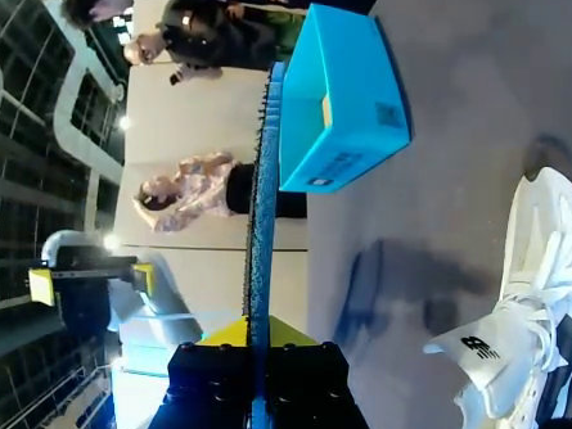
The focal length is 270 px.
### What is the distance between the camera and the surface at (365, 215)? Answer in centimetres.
Approx. 54.7 cm

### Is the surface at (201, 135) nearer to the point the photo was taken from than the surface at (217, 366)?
No

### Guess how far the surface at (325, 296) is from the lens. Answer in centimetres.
Approx. 74.8 cm

